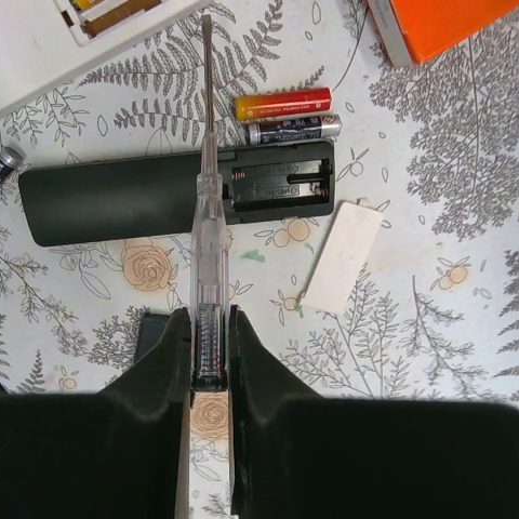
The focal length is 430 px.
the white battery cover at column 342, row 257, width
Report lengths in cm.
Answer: About 2.5 centimetres
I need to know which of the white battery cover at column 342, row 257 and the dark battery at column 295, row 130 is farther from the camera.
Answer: The white battery cover
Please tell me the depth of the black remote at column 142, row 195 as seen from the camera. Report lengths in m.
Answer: About 0.201 metres
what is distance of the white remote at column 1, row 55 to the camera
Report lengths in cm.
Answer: About 17.0 centimetres
